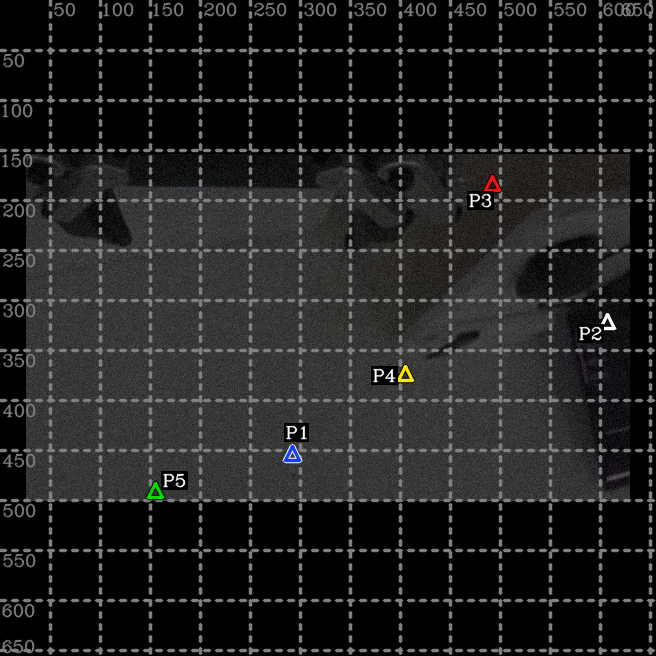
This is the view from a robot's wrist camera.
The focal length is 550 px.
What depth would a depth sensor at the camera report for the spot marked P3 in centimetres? 92.9
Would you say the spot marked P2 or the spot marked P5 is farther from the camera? spot marked P2
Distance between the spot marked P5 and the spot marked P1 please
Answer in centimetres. 18.1
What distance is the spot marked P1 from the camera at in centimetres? 70.9
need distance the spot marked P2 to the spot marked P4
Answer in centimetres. 30.3
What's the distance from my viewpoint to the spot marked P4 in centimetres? 78.6
